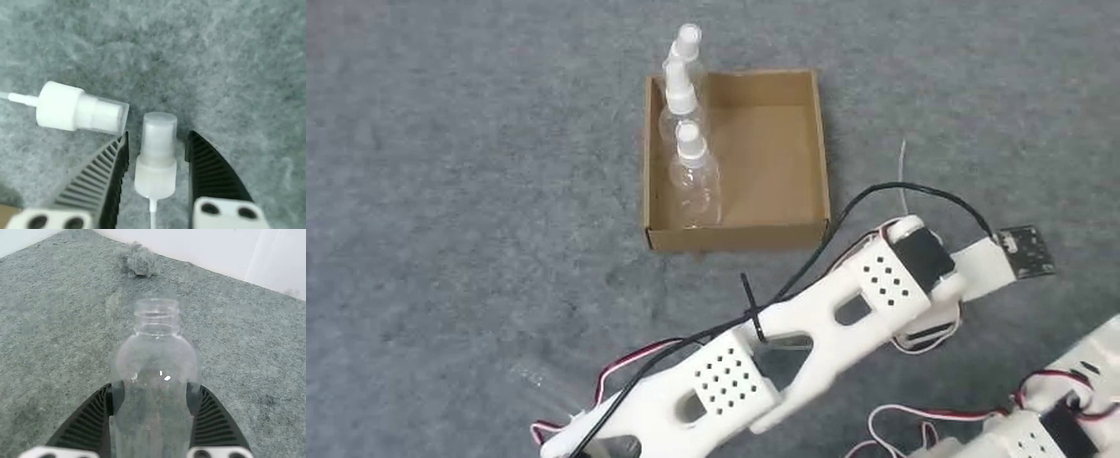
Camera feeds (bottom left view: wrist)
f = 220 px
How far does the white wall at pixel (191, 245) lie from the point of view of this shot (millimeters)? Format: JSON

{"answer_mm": 319}

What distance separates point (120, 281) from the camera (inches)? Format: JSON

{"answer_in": 12}

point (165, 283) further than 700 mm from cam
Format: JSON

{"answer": false}

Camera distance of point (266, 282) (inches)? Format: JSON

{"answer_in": 11}

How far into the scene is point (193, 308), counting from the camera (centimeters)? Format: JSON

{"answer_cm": 26}

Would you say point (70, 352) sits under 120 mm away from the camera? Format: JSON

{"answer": false}

